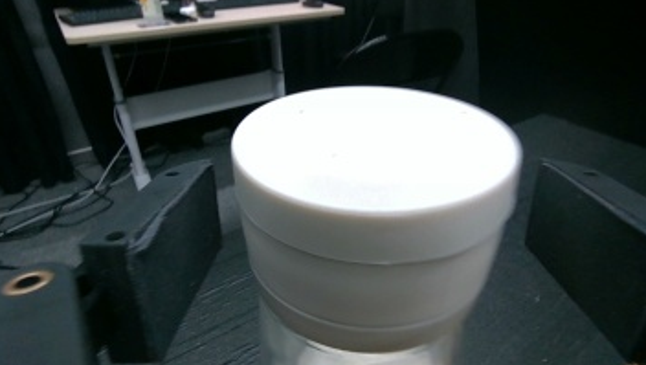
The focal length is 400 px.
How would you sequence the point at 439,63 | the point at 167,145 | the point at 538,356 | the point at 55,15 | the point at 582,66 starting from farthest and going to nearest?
the point at 167,145 → the point at 55,15 → the point at 439,63 → the point at 582,66 → the point at 538,356

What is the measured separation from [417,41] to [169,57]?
4.133ft

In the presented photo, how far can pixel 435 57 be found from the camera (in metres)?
1.121

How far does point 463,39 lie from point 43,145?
1747 millimetres

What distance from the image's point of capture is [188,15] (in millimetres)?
1479

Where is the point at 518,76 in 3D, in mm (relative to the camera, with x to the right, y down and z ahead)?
(526, -286, 1042)

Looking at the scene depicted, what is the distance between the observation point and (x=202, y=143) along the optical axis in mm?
2162

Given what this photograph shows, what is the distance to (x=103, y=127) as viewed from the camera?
6.090ft

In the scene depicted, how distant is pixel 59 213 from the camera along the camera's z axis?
63.76 inches

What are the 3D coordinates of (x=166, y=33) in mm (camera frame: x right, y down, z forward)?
(-526, -500, 1358)

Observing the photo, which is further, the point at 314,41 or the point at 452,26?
the point at 314,41

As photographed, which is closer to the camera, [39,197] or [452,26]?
[452,26]

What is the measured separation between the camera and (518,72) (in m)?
1.039

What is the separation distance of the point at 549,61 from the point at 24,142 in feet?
6.442

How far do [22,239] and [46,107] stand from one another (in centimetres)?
57.3

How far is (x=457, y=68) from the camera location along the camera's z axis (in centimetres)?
124.6

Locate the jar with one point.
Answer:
(375, 188)

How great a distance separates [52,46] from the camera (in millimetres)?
1648
